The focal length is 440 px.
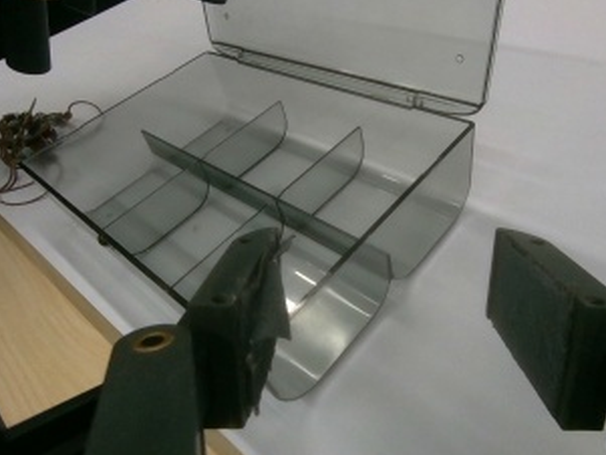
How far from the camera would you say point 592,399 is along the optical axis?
0.07 m

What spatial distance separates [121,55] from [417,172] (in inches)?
12.99

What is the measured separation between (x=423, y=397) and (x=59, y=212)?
22.7 centimetres

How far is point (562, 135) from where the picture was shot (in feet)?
0.69

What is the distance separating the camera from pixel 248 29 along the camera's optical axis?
24.7cm

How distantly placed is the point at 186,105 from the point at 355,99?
0.369 feet

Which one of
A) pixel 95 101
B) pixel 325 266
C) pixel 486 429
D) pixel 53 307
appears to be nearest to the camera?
pixel 486 429

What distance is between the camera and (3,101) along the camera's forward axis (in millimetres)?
403

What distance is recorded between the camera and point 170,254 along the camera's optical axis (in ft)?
0.71

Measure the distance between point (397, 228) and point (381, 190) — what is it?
0.07m

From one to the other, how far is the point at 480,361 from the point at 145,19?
475 mm

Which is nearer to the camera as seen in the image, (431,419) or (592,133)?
(431,419)

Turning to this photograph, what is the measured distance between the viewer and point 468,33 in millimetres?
167

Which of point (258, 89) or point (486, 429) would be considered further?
point (258, 89)

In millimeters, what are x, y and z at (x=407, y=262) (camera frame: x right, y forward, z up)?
(41, 167, -14)

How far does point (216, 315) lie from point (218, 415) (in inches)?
0.70

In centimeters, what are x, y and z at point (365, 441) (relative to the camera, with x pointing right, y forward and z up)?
(2.0, 13.9, -6.9)

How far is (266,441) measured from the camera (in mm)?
148

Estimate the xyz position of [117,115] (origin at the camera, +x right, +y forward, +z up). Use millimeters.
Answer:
(-99, 246, 60)

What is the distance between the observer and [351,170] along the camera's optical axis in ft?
0.73

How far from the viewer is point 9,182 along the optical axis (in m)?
0.30

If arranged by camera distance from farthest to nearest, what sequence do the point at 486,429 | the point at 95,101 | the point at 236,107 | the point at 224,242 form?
the point at 95,101
the point at 236,107
the point at 224,242
the point at 486,429

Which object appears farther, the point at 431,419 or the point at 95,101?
the point at 95,101
